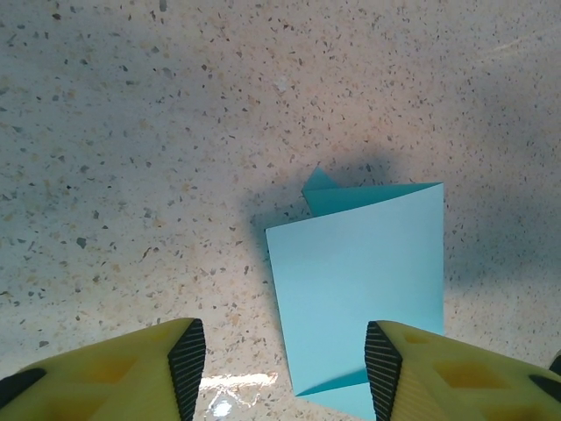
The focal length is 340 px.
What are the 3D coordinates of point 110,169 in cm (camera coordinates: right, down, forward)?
(-6.9, -1.6, 13.8)

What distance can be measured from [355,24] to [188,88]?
111 millimetres

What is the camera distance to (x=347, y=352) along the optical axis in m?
0.187

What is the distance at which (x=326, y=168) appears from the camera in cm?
19.2

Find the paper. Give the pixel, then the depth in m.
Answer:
(359,281), 0.175 m

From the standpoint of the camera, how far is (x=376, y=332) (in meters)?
0.084

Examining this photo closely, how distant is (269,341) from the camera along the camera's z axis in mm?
177

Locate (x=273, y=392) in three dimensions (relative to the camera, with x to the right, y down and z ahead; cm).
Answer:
(-0.4, 9.6, 17.9)

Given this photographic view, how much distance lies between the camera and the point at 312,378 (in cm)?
18.7

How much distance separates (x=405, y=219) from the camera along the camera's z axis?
0.564ft

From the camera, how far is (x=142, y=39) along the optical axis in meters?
0.142

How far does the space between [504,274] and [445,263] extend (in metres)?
0.083

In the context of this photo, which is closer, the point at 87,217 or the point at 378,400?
the point at 378,400

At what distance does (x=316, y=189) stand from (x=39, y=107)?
13.0 cm

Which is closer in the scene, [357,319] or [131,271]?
[131,271]

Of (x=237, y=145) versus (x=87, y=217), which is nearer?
(x=87, y=217)

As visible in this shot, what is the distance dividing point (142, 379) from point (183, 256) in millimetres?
95

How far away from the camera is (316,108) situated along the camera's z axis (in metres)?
0.188
